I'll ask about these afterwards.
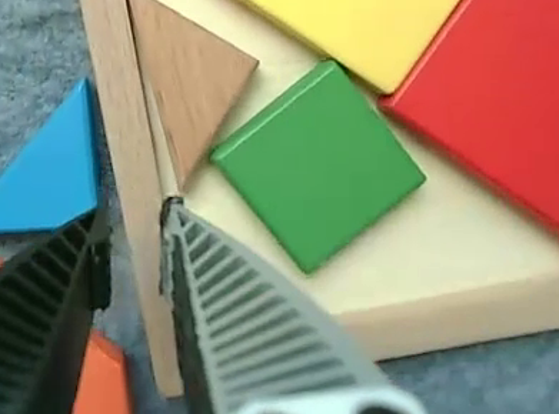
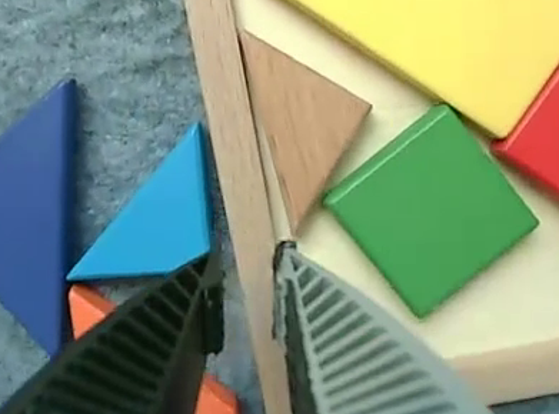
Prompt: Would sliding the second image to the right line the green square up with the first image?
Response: No

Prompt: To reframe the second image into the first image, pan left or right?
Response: Right

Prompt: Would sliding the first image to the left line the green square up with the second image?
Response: No

